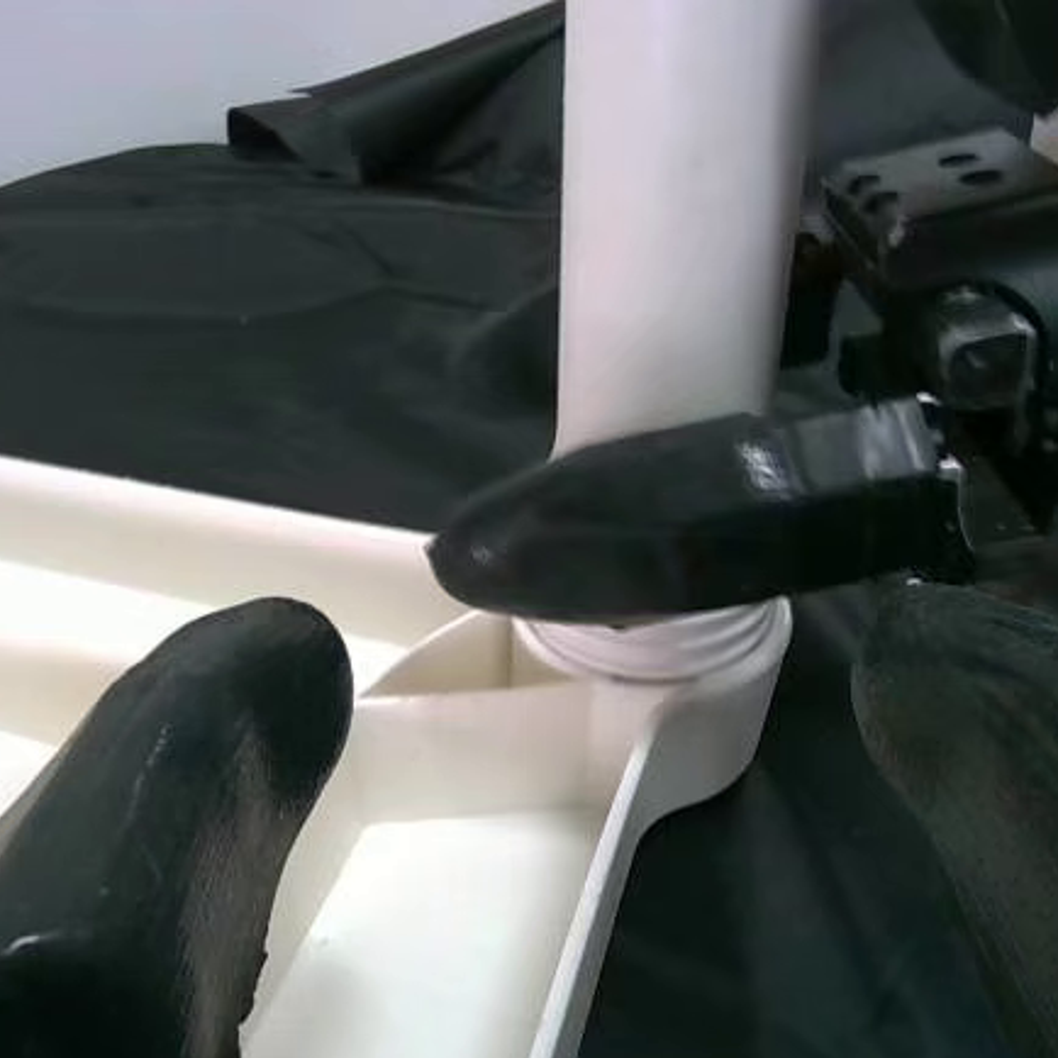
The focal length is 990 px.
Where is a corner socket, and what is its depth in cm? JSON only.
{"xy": [642, 656], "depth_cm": 17.6}
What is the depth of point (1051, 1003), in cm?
6.9
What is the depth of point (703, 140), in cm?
13.5
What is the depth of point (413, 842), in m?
0.192
